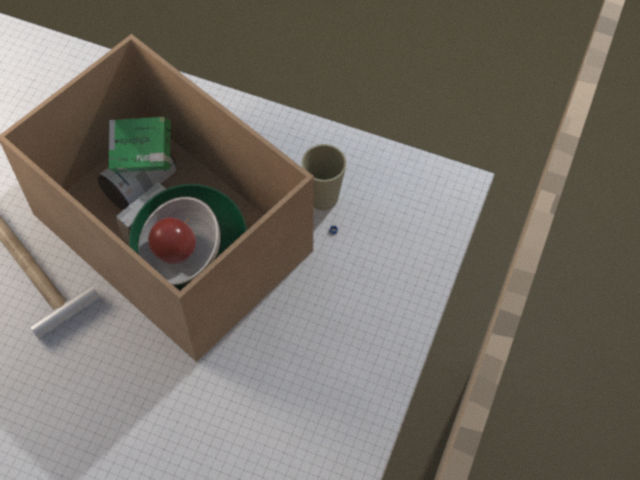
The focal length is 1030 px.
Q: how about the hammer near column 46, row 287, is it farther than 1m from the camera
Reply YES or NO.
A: YES.
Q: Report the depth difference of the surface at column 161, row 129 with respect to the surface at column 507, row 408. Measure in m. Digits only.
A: -0.77
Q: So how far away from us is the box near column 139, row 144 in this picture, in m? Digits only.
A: 1.59
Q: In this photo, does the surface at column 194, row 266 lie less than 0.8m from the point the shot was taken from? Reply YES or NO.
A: NO.
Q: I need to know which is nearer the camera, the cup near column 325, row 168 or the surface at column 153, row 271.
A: surface at column 153, row 271
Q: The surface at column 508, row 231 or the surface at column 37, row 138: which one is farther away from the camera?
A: surface at column 508, row 231
